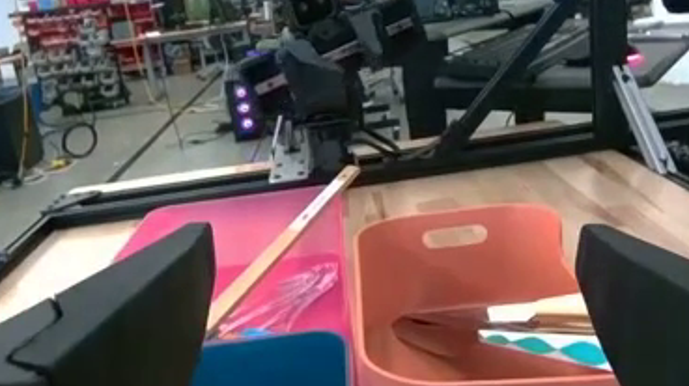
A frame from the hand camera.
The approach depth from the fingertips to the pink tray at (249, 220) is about 38 centimeters.
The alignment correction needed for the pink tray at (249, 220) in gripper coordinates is 9 centimeters to the left and 19 centimeters down.
